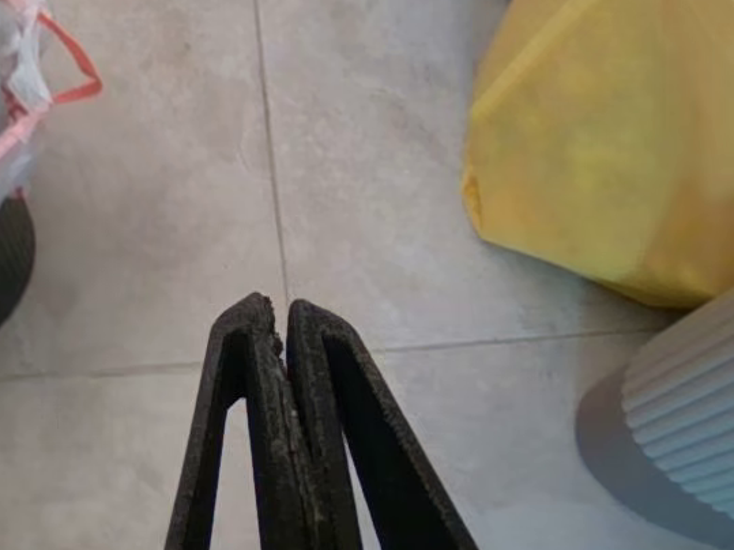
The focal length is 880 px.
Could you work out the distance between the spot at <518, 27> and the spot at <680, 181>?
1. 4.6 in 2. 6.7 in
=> 2.
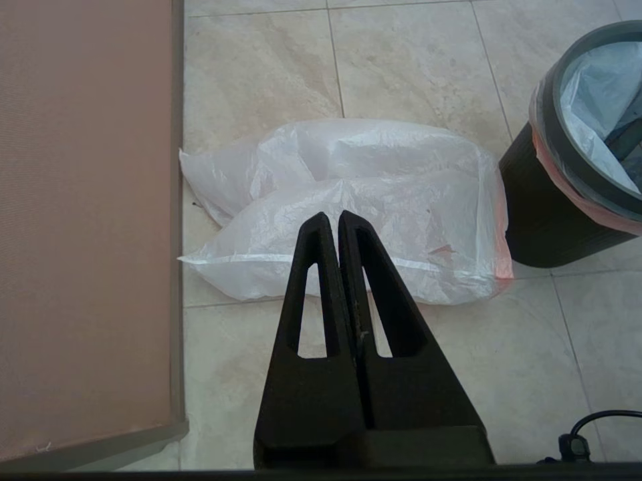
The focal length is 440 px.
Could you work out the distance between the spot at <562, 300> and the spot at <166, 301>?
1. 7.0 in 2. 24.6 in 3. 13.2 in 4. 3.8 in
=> 2.
